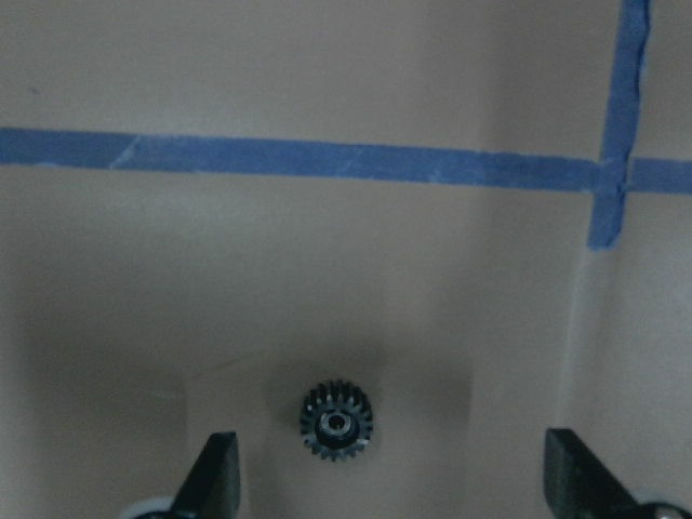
What's the depth of point (x=620, y=17) in this frame?
[a] 138 millimetres
[b] 290 millimetres
a
Quick one: depth of point (x=509, y=496)?
[a] 167 millimetres
[b] 94 millimetres
a
Guess how far point (x=288, y=144) is from the lens.
[a] 567 millimetres
[b] 357 millimetres
[c] 141 millimetres
[d] 225 millimetres
c
What's the 3D distance point (x=10, y=62) to point (x=513, y=217)?
[a] 315 millimetres
[b] 676 millimetres
[c] 146 millimetres
[d] 1453 millimetres
c
What's the distance to point (x=238, y=138) from the camera position?
[a] 79 millimetres
[b] 141 millimetres
b
distance from camera to point (x=513, y=217)?
[a] 18 millimetres
[b] 73 millimetres
[c] 148 millimetres
[d] 36 millimetres
c
